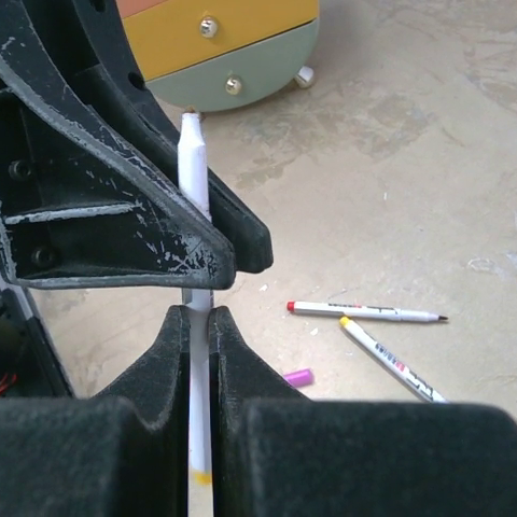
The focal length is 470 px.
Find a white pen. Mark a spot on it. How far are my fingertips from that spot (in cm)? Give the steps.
Where the fingertips would meet: pixel (200, 314), depth ~ 15.0 cm
White pen: pixel (303, 307), depth ~ 42.9 cm
Ahead = object depth - fingertip depth = 42.9 - 15.0 = 27.9 cm
Right of the fingertips ~ 9.1 cm
Down from the fingertips ~ 2.3 cm
Distance = sqrt(ahead**2 + right**2 + down**2) = sqrt(27.9**2 + 9.1**2 + 2.3**2) = 29.4 cm
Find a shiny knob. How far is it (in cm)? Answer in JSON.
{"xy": [208, 24], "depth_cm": 49.3}
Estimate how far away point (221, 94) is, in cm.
57.6
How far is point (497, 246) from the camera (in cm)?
39.1
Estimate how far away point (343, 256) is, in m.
0.447
